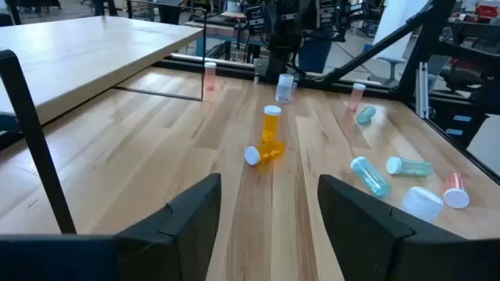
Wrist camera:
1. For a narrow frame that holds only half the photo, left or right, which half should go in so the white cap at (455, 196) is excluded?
left
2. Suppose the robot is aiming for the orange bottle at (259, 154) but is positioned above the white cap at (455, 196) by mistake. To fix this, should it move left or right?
left
